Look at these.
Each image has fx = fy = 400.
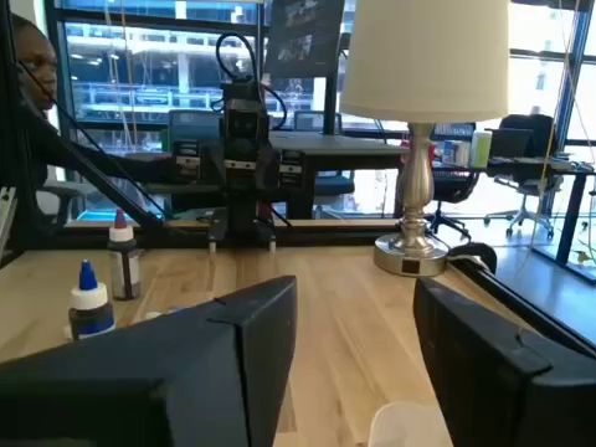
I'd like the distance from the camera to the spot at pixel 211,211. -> roughly 0.9 metres
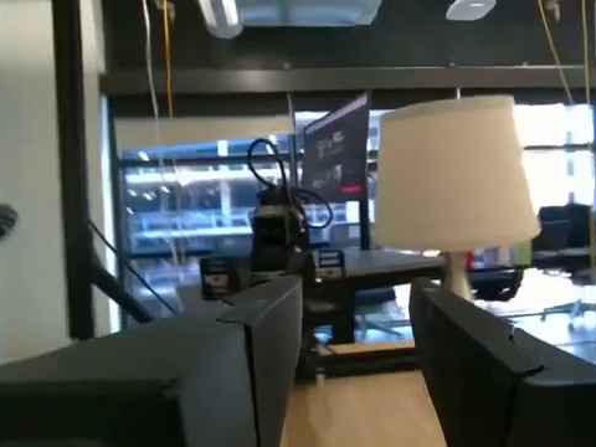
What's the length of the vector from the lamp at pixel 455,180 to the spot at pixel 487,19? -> roughly 3.7 metres
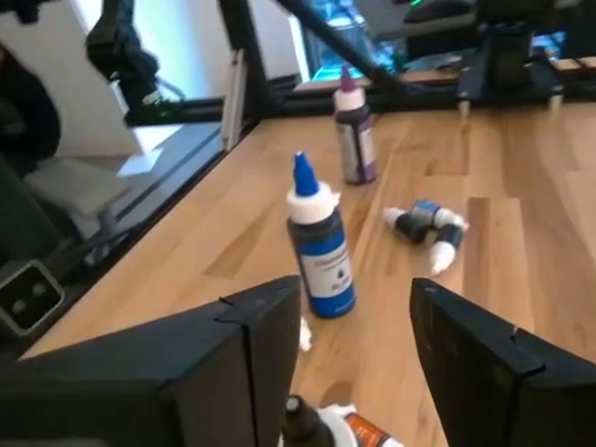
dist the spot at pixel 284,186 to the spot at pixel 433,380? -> roughly 0.4 metres
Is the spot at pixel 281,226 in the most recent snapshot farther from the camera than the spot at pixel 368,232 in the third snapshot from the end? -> nope
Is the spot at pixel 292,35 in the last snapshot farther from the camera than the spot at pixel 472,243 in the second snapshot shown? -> yep
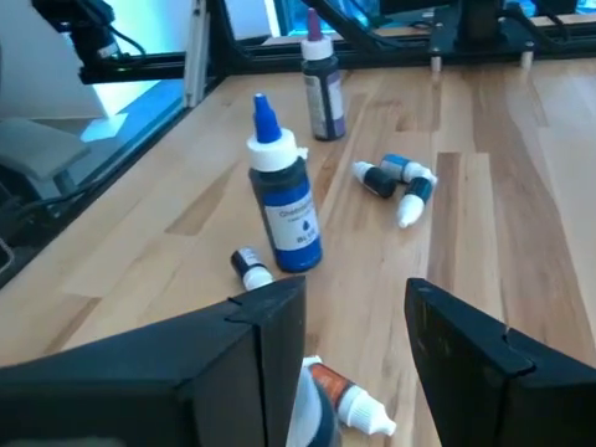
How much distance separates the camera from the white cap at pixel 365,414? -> roughly 0.2 metres
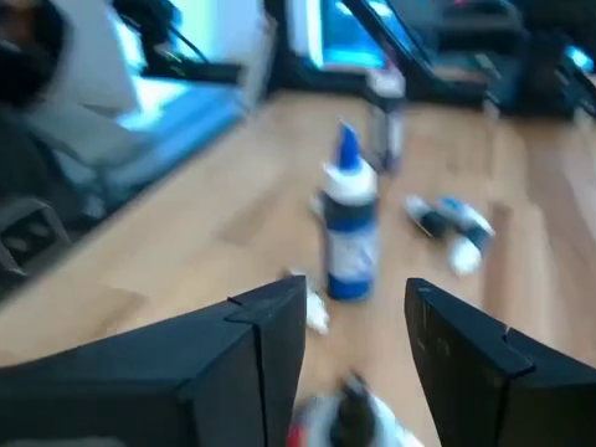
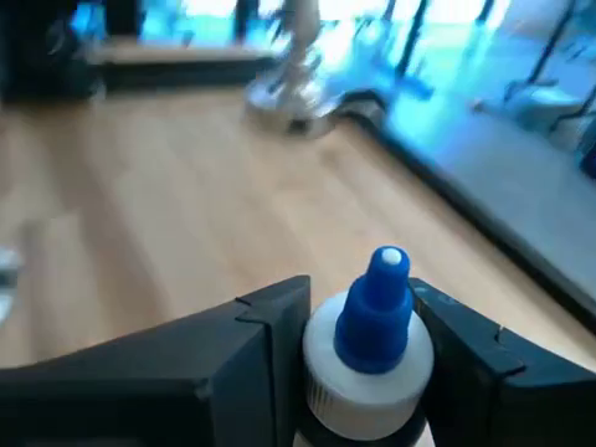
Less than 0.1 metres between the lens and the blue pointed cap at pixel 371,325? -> yep
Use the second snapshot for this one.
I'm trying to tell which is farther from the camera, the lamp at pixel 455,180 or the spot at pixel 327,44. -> the spot at pixel 327,44
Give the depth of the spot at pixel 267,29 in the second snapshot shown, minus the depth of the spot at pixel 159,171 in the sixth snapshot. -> 3.0 metres
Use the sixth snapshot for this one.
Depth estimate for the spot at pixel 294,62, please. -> roughly 0.5 metres
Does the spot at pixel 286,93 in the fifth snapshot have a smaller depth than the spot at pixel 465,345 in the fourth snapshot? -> nope
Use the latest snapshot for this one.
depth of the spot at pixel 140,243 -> roughly 0.3 metres
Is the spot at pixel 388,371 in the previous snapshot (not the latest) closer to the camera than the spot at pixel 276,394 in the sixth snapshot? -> nope
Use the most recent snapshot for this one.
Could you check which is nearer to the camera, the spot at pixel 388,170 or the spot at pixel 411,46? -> the spot at pixel 388,170
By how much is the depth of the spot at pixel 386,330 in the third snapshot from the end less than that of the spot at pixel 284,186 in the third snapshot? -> 0.2 metres
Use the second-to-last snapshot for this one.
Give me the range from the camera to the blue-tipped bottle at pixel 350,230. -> roughly 0.2 metres
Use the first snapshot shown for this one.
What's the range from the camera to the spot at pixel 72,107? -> roughly 3.3 metres
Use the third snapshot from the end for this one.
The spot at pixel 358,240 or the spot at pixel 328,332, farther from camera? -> the spot at pixel 358,240
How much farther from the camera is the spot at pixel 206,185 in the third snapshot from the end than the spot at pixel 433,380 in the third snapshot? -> 0.3 metres
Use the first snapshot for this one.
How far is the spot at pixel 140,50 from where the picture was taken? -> roughly 3.2 metres
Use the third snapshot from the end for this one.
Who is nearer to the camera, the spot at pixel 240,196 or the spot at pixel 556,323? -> the spot at pixel 556,323
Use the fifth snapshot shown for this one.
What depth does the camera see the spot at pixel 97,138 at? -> roughly 0.7 metres
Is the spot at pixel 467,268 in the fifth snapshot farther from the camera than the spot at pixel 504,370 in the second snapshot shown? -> yep
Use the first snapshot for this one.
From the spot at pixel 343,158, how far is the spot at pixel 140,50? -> roughly 2.8 metres
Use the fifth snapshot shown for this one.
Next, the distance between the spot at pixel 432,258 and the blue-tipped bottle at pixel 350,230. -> roughly 0.1 metres
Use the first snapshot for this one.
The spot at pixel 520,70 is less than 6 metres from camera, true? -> yep
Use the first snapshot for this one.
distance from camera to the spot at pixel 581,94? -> roughly 3.5 metres
